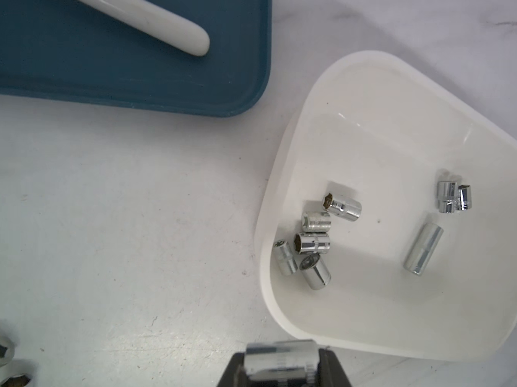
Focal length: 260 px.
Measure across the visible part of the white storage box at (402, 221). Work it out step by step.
Actual span ≈ 16.2 cm
Edges: (358, 350), (448, 92)
Apparent span = √((448 - 358)² + (350 - 92)²) = 273 px
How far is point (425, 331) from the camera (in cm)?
22.2
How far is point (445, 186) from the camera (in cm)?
24.2
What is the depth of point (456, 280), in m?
0.269
